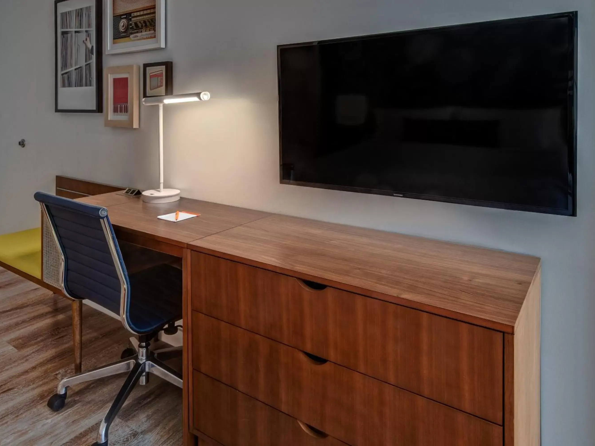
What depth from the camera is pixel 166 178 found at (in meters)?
2.35

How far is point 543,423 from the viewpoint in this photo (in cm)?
148

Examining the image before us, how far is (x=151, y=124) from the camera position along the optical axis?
2.36 m

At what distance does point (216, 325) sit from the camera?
4.92 ft

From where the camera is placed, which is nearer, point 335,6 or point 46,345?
point 335,6

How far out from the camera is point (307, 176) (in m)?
1.73

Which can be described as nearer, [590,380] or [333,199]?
[590,380]

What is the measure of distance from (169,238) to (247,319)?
0.40 metres

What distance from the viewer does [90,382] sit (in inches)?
80.8

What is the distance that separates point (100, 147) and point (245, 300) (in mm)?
1737

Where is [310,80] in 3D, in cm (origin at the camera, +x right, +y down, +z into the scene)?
(5, -51, 165)

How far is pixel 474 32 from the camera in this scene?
4.26 ft

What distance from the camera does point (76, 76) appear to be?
2.71m

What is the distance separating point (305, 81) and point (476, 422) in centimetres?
121

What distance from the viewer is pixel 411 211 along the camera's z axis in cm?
163

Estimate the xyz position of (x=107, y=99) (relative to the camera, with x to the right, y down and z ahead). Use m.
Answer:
(-1.06, -0.69, 2.50)

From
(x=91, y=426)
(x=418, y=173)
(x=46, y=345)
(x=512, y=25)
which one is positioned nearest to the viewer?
(x=512, y=25)

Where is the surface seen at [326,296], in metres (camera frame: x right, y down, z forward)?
(0.08, 0.20, 1.23)

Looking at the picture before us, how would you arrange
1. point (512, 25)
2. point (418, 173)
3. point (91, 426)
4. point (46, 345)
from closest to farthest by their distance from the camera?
1. point (512, 25)
2. point (418, 173)
3. point (91, 426)
4. point (46, 345)

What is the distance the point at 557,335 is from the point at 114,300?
149 cm

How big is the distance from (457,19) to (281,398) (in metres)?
1.29

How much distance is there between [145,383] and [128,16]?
1840mm
